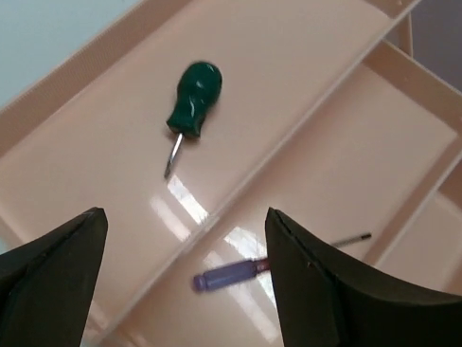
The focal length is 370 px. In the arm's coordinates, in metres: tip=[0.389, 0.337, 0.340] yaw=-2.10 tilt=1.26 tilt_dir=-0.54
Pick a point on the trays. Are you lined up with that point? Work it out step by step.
Trays: at (185, 218)
Going straight down, the gripper lands at: (188, 274)
Error right in the picture: about -0.002 m
Error up in the picture: about 0.033 m
Picture right, in the arm's axes = (cos(yaw), sin(yaw)) = (cos(-2.10), sin(-2.10)) = (-0.505, -0.863)
Picture up, in the arm's axes = (-sin(yaw), cos(yaw)) = (0.863, -0.505)
Move = error right * picture right + error up * picture up = -0.002 * (-0.505, -0.863) + 0.033 * (0.863, -0.505) = (0.029, -0.015) m
Goal = tip + move = (0.389, 0.337) + (0.029, -0.015) = (0.418, 0.322) m
Distance to move = sqrt(0.029^2 + (-0.015)^2) = 0.033 m
Lined up (within 0.02 m)? 0.033 >= 0.02, so no
